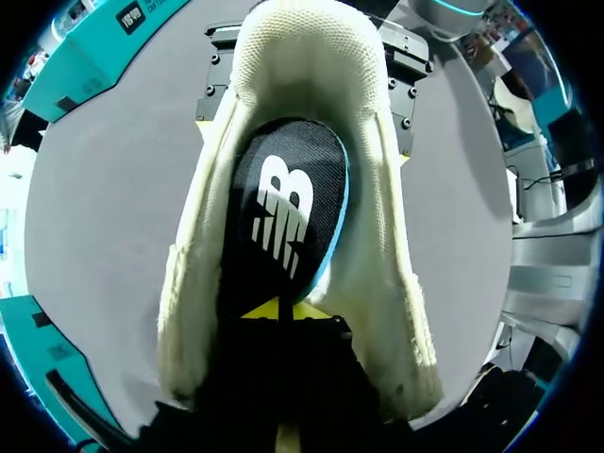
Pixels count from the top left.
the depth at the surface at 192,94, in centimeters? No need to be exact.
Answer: 15 centimeters
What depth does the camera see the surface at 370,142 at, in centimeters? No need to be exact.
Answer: 6 centimeters
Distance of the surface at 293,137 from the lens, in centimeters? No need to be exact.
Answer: 9 centimeters
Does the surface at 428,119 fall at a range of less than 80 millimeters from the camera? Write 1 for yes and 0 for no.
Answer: 0
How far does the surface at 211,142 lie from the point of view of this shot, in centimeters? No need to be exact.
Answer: 6 centimeters
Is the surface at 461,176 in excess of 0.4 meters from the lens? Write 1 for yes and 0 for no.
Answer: 0
